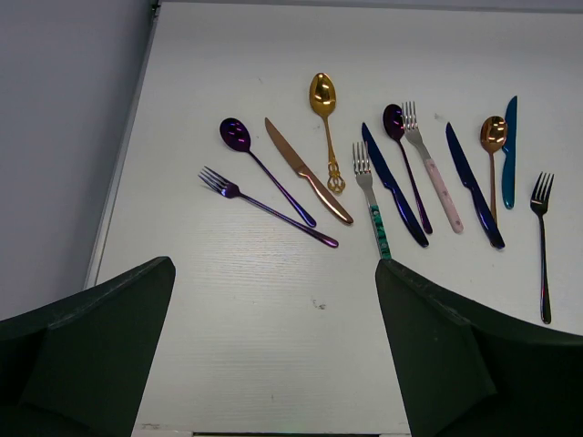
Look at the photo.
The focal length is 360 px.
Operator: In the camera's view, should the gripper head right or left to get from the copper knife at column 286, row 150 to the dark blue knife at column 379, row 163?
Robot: Right.
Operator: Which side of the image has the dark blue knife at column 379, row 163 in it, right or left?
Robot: Right.
